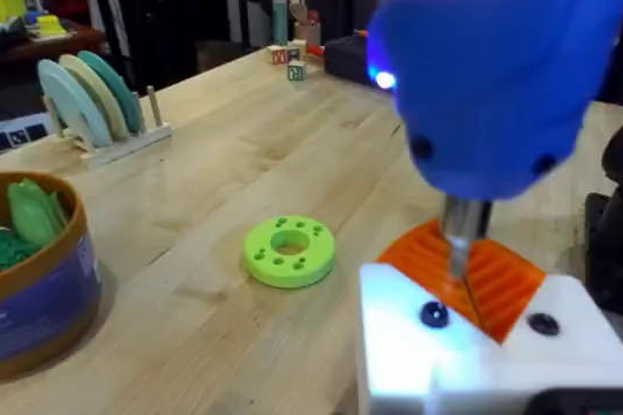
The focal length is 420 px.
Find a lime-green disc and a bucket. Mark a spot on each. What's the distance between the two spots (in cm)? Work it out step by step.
Lime-green disc: pixel (290, 242), depth ~ 42.2 cm
Bucket: pixel (38, 299), depth ~ 27.2 cm
Difference across the image ~ 14.7 cm
Depth difference = 42.2 - 27.2 = 15.0 cm
Total distance = sqrt(difference across the image**2 + depth difference**2) = sqrt(14.7**2 + 15.0**2) = 21.0 cm
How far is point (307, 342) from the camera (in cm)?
33.8
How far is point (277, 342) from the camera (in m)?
0.336
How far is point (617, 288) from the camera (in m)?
0.386
